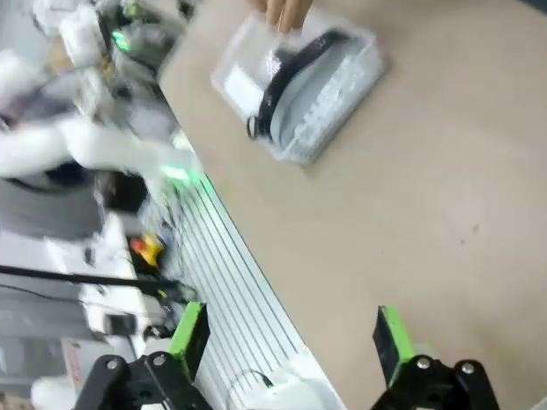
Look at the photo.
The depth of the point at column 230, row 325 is 0.75 meters.
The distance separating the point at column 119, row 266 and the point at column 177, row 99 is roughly 0.56 meters.
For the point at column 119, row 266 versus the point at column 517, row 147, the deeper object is the point at column 119, row 266.
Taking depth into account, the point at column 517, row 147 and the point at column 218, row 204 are 0.69 meters apart.
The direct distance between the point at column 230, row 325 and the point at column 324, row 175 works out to 0.48 meters.
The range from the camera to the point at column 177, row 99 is 0.84 meters.
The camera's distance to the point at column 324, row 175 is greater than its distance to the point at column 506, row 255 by 0.19 meters.
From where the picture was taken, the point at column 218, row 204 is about 0.83 meters away.
